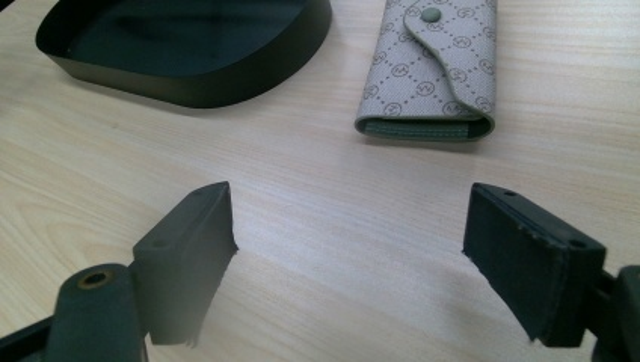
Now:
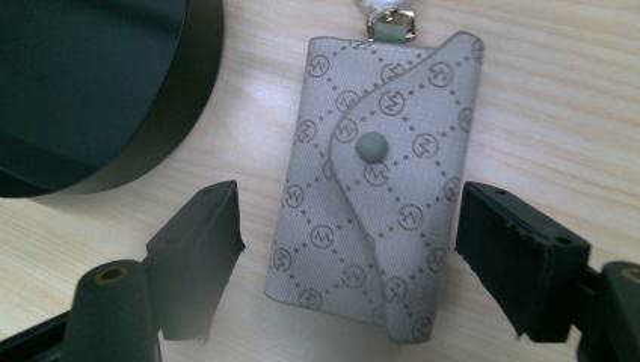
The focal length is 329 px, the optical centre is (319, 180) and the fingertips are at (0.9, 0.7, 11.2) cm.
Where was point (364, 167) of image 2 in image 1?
[427, 24]
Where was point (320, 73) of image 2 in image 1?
[395, 4]
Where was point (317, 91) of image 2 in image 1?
[393, 10]
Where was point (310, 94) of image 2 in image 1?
[389, 13]
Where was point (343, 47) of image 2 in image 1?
out of view
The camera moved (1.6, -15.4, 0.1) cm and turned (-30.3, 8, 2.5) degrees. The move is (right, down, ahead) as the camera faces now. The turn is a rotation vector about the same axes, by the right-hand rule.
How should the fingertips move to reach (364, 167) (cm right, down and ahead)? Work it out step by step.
Match in image 1: (427, 24)
Lens distortion: small
Without the rotation = (427, 24) rotated by (30.3, -8, -2.5) degrees = (409, -290)
Shift in y = -290 - 167 = -457 px
Pixels from centre = -290 - 180 = -470 px
Depth = (focal length * move down - pixels from centre * move ahead) / shift = (329 * (-15.4) - (-470) * 0.1) / (-457) = (-5066.6 - (-47)) / (-457) = -5019.6 / (-457) = 11.0 cm
Right of the camera = (x - centre x) * depth / focal length = (364 - 319) * 11.0 / 329 = 1.5 cm
Down from the camera = (y - centre y) * depth / focal length = (167 - 180) * 11.0 / 329 = -0.4 cm
From the fingertips = (right, down, depth) - fingertips = (1.5, -0.4, 11.0) - (0.9, 0.7, 11.2) = (0.6, -1.1, -0.2) cm
Is that point where the fingertips would close? maybe
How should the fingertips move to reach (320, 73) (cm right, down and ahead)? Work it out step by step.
Match in image 1: (395, 4)
Lens distortion: small
Without the rotation = (395, 4) rotated by (30.3, -8, -2.5) degrees = (363, -347)
Shift in y = -347 - 73 = -420 px
Pixels from centre = -347 - 180 = -527 px
Depth = (focal length * move down - pixels from centre * move ahead) / shift = (329 * (-15.4) - (-527) * 0.1) / (-420) = (-5066.6 - (-52.7)) / (-420) = -5013.9 / (-420) = 11.9 cm
Right of the camera = (x - centre x) * depth / focal length = (320 - 319) * 11.9 / 329 = 0.0 cm
Down from the camera = (y - centre y) * depth / focal length = (73 - 180) * 11.9 / 329 = -3.9 cm
From the fingertips = (right, down, depth) - fingertips = (0.0, -3.9, 11.9) - (0.9, 0.7, 11.2) = (-0.9, -4.6, 0.7) cm
Is that point where the fingertips would close? no
